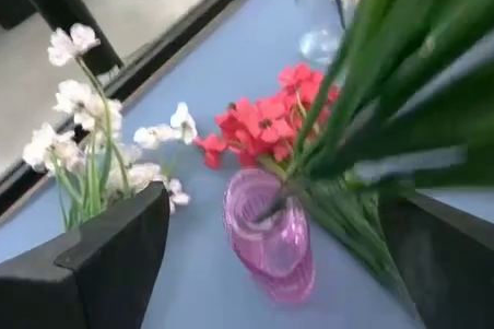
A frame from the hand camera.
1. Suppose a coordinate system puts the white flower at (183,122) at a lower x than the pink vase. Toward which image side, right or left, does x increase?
Right.
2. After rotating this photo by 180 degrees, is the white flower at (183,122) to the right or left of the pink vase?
Right.
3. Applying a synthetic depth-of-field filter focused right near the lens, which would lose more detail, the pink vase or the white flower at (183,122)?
The white flower.
